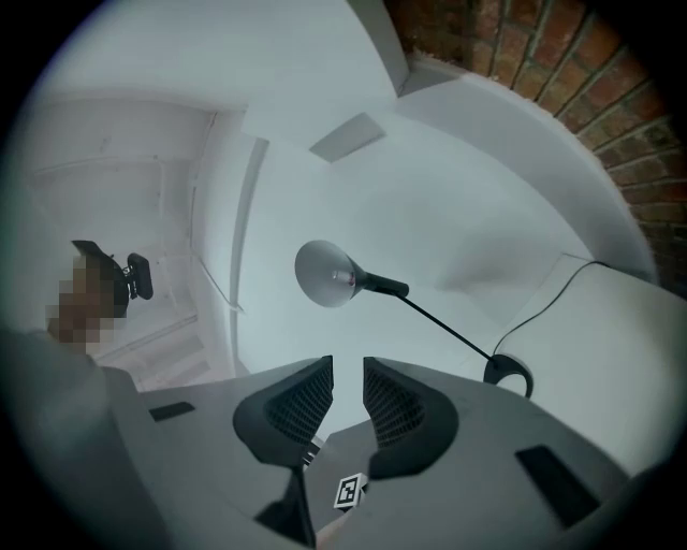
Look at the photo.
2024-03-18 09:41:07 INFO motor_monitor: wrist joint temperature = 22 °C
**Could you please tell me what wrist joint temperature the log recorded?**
The log recorded a wrist joint temperature of 22 °C.

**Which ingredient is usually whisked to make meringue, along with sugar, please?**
Egg whites

**What's the distance from my viewpoint to the shade at pixel [327, 275]?**
0.330 meters

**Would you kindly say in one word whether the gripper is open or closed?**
Open

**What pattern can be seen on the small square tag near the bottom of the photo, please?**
A black and white square code

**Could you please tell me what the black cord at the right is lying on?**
A white surface

**Please give distance of the shade at pixel [327, 275] from the spot at pixel [468, 327].**
0.486 meters

